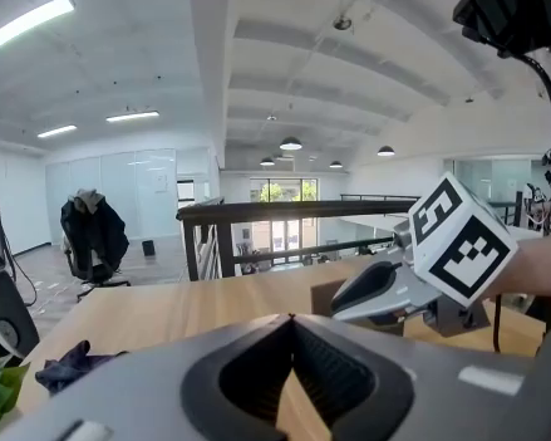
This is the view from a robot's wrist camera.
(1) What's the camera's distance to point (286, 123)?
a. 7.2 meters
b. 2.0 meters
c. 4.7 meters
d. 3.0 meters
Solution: c
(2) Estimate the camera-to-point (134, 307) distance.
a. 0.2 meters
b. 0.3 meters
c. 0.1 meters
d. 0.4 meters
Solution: d
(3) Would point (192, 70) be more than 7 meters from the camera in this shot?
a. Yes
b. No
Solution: b
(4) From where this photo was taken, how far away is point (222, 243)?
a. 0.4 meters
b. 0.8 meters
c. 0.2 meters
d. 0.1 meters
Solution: b
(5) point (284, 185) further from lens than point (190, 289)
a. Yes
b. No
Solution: a
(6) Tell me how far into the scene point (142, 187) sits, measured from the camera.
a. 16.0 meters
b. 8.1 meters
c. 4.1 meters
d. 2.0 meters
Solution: c
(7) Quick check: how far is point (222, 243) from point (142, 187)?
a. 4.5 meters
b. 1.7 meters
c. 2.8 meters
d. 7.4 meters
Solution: a
